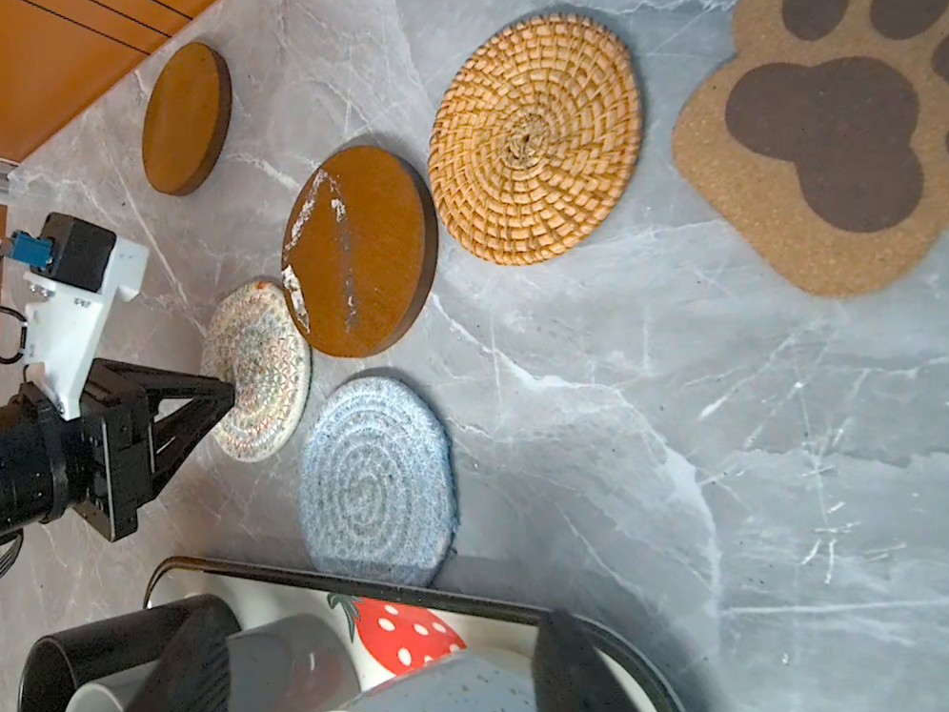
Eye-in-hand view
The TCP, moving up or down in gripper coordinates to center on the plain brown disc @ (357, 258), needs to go 5.9 cm down.
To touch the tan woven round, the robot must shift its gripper 6.9 cm to the right, 1.1 cm up and 22.2 cm forward.
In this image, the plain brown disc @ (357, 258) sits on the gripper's left.
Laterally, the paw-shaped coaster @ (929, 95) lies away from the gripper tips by 16.8 cm to the right.
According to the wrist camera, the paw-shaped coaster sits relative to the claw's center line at 4.6 cm up.
